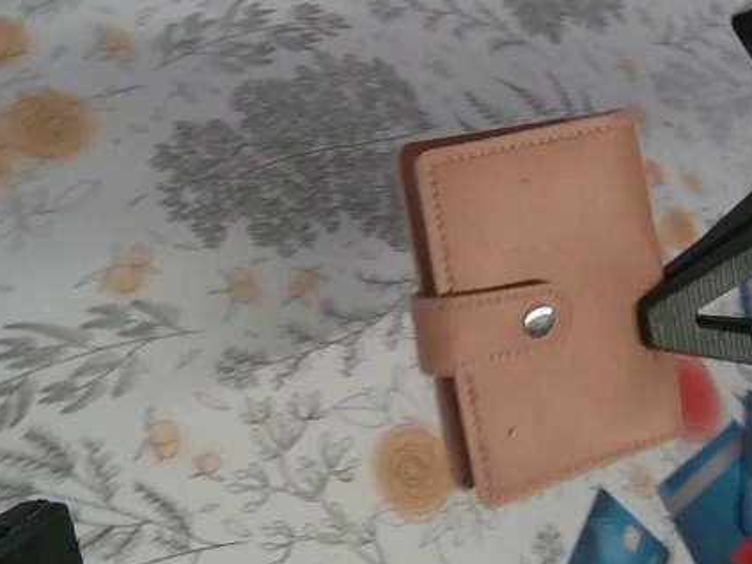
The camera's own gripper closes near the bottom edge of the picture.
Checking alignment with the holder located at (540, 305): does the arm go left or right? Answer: right
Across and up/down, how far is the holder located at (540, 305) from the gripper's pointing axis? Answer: 35 mm to the right, then 32 mm down
